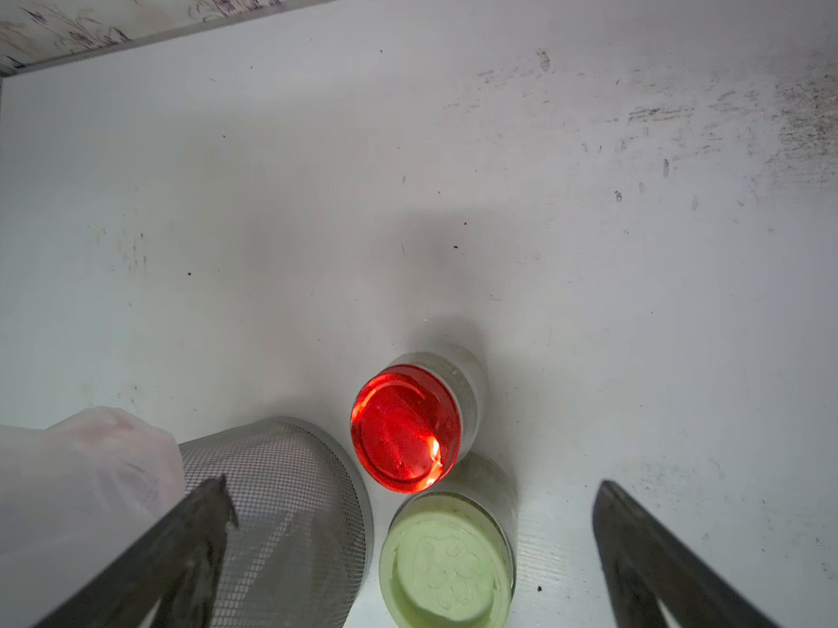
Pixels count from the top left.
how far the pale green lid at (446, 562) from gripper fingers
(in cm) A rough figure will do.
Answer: Approximately 18 cm.
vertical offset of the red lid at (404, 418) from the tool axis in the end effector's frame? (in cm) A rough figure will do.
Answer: Move 7 cm down.
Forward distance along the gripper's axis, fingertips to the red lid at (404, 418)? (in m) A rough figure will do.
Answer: 0.10 m ahead.
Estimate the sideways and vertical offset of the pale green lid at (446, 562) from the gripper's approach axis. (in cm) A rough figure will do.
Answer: Go 2 cm right and 16 cm down.
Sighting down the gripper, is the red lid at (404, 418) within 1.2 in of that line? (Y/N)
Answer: N.
